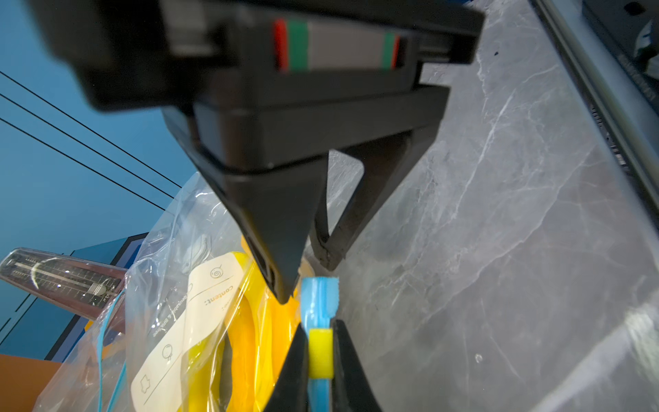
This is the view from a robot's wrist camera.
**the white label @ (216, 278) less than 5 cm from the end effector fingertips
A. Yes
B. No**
B. No

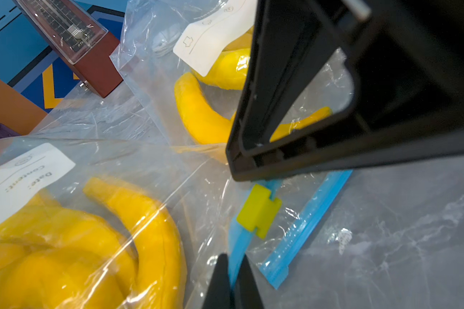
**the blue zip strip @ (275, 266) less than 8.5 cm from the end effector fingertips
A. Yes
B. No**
A. Yes

